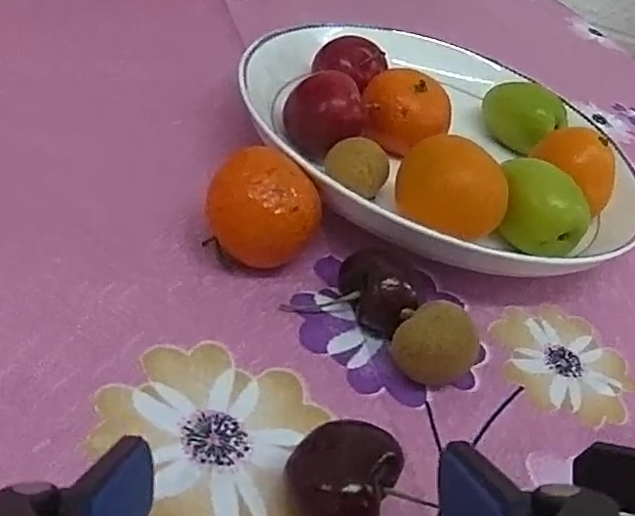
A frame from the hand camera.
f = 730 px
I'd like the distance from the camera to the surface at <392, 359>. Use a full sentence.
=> In this image, the depth of the surface at <392, 359> is roughly 24.4 centimetres.
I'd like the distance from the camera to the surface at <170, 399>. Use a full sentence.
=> In this image, the depth of the surface at <170, 399> is roughly 20.8 centimetres.
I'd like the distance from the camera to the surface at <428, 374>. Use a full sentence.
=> In this image, the depth of the surface at <428, 374> is roughly 23.1 centimetres.
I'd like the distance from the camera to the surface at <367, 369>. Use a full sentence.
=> In this image, the depth of the surface at <367, 369> is roughly 23.8 centimetres.
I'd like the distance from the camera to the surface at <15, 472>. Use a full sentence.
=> In this image, the depth of the surface at <15, 472> is roughly 17.5 centimetres.
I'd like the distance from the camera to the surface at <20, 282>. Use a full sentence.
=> In this image, the depth of the surface at <20, 282> is roughly 22.7 centimetres.
